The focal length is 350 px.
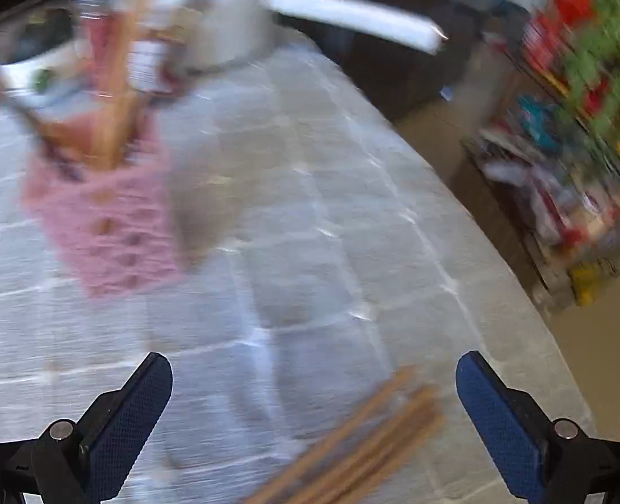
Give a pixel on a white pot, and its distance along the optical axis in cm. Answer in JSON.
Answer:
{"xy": [218, 7], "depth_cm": 30.9}

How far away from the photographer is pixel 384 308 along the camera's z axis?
0.756 feet

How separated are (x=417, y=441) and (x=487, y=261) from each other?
162 mm

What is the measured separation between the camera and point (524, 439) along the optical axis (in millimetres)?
60

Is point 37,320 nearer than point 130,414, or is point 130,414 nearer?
point 130,414

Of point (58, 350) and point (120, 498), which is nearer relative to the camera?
point (120, 498)

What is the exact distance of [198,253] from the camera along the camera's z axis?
239mm

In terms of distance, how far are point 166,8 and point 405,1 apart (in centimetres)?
50.1

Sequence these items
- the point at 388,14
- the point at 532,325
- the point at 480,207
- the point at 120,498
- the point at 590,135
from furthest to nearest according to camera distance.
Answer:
the point at 480,207 → the point at 388,14 → the point at 590,135 → the point at 532,325 → the point at 120,498

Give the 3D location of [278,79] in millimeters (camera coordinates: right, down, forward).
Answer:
(-39, -210, 389)

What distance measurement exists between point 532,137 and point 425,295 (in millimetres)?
336

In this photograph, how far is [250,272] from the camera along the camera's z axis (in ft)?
0.773

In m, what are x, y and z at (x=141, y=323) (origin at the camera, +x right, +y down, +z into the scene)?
(-0.108, 0.045, 0.202)

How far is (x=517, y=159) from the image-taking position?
0.449 meters

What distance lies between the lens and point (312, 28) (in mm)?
533

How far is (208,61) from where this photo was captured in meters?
0.365

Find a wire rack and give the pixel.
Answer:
(564, 89)

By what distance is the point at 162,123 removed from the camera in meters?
0.321

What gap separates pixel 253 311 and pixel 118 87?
30.8 cm
